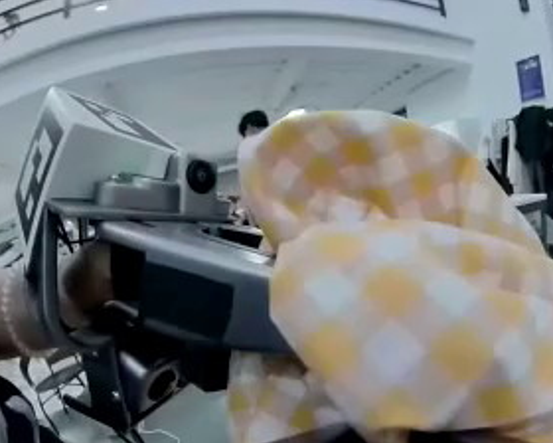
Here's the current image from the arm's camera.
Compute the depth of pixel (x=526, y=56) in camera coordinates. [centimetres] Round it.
211 centimetres
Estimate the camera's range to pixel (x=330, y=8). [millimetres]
2570 millimetres
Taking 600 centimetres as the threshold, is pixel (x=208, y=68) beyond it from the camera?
No
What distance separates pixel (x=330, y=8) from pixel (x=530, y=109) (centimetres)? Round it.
205 centimetres
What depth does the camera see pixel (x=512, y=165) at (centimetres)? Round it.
217 centimetres
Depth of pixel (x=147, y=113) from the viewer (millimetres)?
3913 millimetres
